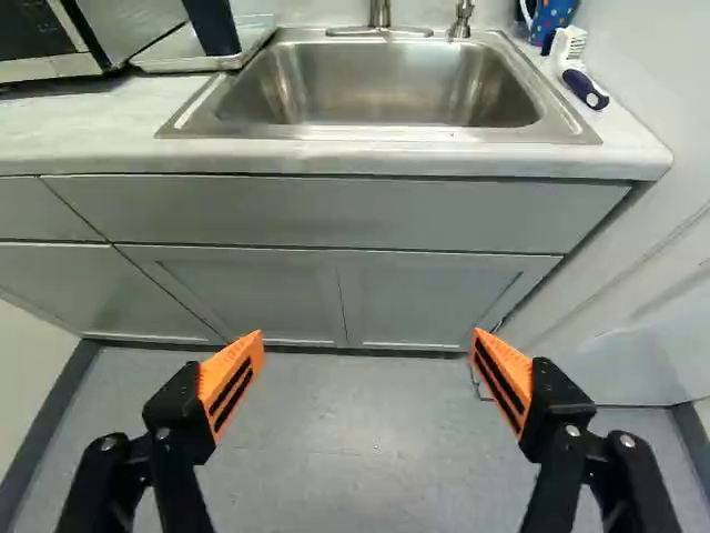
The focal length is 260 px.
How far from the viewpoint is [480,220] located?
442 mm

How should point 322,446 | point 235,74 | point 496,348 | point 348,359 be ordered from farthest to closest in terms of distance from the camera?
point 348,359 → point 322,446 → point 235,74 → point 496,348

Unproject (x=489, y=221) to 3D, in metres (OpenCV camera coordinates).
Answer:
(0.209, -0.093, 0.443)

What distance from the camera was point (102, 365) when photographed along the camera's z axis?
1.014 meters

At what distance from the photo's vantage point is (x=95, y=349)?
41.53 inches

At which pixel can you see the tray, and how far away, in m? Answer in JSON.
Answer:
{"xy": [183, 66], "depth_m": 0.494}

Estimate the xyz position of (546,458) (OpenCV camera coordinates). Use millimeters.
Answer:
(66, 66, 95)

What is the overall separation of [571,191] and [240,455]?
1.118 m

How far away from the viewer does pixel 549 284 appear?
586 millimetres

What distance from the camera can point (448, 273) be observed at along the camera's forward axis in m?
0.573

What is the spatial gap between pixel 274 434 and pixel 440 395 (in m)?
0.602

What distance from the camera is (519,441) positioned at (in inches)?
4.86

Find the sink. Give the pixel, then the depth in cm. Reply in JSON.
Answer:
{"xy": [377, 132], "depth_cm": 37.0}

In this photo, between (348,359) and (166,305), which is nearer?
(166,305)

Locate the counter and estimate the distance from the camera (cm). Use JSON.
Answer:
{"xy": [101, 123], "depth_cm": 40.3}

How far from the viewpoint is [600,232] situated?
454 mm

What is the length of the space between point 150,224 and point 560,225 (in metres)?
0.718

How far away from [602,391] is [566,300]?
490 millimetres

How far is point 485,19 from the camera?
657mm

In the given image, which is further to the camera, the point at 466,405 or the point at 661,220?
the point at 466,405
